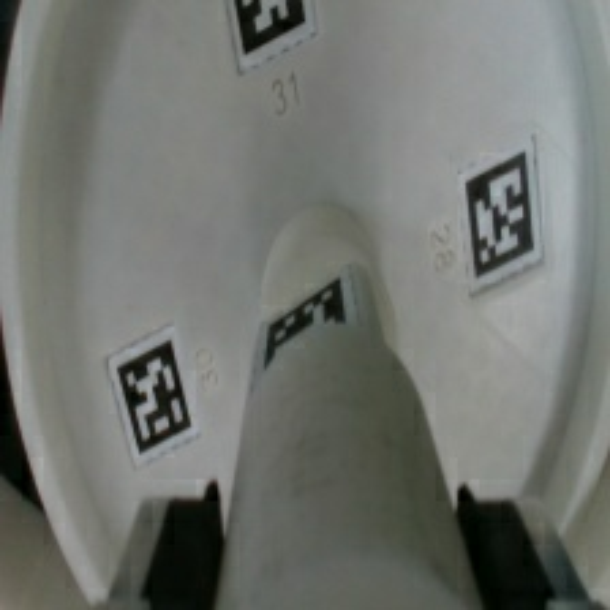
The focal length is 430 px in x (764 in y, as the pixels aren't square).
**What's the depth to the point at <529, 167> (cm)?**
14.0

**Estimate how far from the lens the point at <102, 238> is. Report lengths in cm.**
14.0

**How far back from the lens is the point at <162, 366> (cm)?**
14.9

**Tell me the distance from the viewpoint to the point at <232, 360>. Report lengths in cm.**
14.9

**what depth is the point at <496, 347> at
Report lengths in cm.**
15.1

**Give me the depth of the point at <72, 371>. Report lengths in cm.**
14.6

